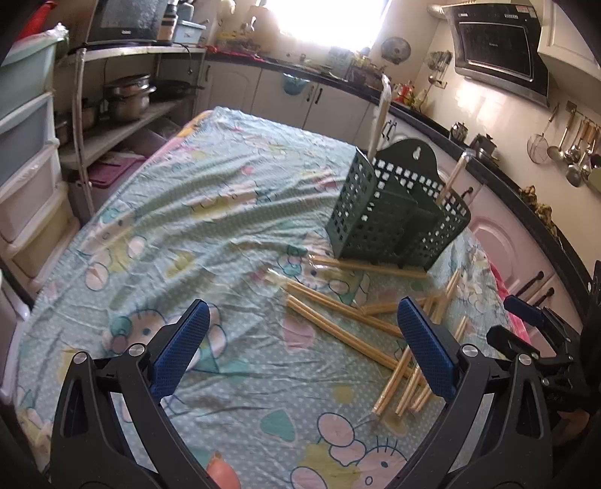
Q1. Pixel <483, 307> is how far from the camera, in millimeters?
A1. 300 mm

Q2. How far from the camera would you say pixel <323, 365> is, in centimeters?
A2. 17.9 cm

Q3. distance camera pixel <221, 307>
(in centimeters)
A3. 19.0 cm

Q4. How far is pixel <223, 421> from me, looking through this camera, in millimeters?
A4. 122 mm

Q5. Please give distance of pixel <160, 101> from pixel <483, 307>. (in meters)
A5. 1.625 m

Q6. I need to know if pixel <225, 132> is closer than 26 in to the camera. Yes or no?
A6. yes

